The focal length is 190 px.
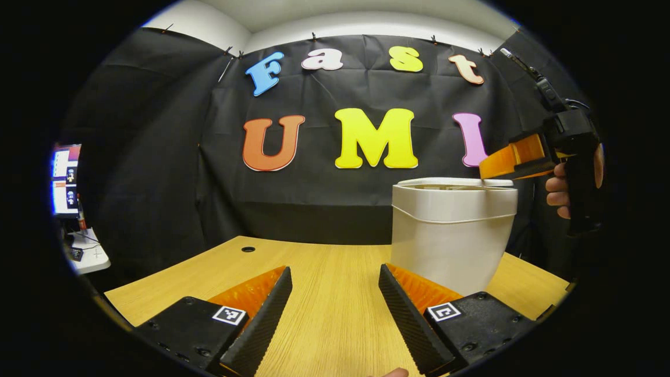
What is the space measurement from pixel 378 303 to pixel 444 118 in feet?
2.711

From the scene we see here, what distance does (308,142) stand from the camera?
2.518 ft

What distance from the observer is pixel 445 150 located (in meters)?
0.666

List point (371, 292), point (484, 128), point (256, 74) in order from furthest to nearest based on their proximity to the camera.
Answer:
point (256, 74), point (484, 128), point (371, 292)

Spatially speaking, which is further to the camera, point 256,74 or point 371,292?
point 256,74

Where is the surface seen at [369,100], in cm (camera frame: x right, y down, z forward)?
(15.1, -44.1, 73.1)

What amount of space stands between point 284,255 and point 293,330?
349 millimetres

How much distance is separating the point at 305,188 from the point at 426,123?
1.992ft

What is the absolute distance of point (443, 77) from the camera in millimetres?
675

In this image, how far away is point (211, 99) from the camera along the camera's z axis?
0.744m

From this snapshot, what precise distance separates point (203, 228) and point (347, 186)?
0.759m

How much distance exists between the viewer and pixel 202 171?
748 millimetres

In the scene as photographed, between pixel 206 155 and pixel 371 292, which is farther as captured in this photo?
pixel 206 155

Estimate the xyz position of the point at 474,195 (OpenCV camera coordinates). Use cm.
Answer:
(19.7, 1.0, 20.9)

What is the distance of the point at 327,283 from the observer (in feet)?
1.299

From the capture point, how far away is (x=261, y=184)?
764mm

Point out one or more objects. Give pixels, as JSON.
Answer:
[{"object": "monitor", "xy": [66, 179]}]

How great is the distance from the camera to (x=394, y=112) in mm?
716
